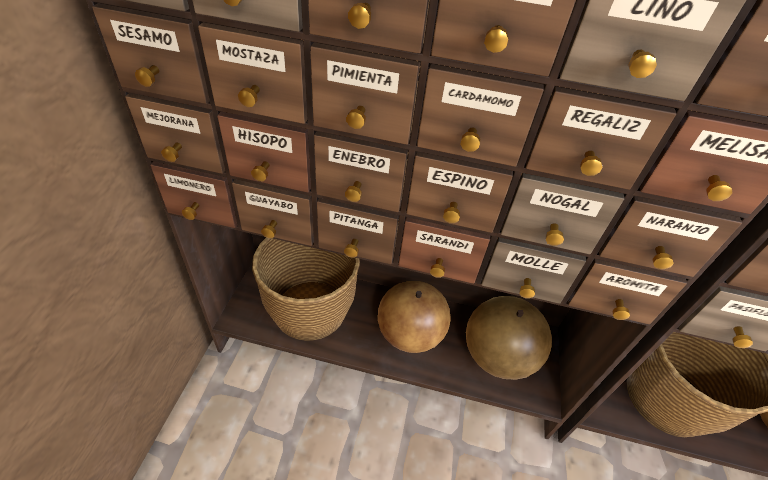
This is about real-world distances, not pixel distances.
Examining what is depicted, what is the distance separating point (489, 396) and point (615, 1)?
2.859 ft

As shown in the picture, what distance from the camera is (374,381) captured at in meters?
1.20

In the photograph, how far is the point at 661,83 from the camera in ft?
1.58

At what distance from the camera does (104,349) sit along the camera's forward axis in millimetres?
812

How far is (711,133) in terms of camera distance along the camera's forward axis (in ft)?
1.66

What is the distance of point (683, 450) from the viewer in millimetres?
1017

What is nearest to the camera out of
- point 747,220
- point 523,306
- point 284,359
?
point 747,220

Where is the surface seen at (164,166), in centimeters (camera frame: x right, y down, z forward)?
(-36.7, -12.3, 75.6)

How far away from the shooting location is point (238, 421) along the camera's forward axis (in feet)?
3.62

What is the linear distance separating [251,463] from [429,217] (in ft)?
2.46

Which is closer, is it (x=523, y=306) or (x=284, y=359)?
(x=523, y=306)

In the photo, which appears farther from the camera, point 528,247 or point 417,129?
point 528,247

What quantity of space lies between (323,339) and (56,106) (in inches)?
29.25

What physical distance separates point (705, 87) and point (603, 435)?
0.96 metres

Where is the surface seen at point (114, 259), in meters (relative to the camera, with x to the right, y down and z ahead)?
(-0.467, 0.034, 0.785)

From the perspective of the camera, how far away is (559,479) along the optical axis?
107.1 centimetres

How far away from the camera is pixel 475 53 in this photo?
50.5 cm

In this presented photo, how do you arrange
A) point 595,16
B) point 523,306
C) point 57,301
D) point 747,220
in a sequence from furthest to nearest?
1. point 523,306
2. point 57,301
3. point 747,220
4. point 595,16

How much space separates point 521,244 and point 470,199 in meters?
0.12

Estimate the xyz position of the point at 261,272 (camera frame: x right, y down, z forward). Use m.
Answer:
(-0.296, 0.078, 1.093)

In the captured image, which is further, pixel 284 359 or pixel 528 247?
pixel 284 359

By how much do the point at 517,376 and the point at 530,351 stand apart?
0.07 metres

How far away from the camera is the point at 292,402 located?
3.763 feet
